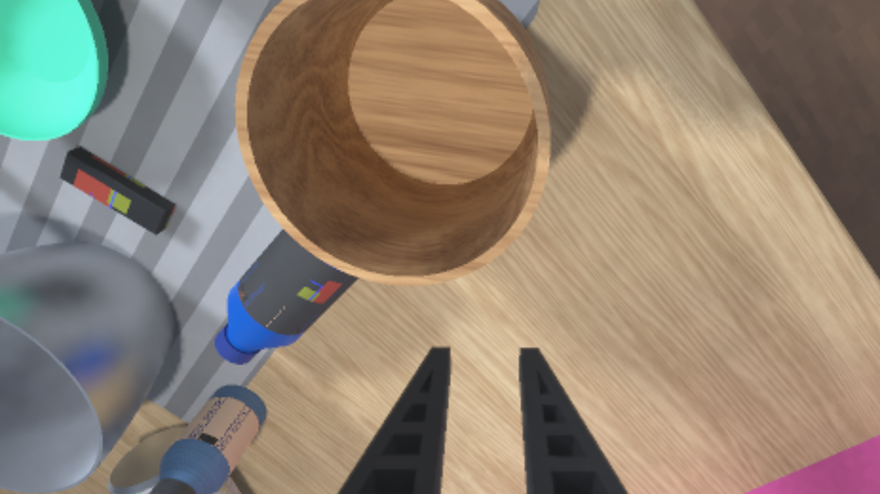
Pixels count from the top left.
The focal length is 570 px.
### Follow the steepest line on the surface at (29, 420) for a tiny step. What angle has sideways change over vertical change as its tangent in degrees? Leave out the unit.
11

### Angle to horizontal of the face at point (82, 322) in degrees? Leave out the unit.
82

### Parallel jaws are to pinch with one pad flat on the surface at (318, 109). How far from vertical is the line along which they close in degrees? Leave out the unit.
86

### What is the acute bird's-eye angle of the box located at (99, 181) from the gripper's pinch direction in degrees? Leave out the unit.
34

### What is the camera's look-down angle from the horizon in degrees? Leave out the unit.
62

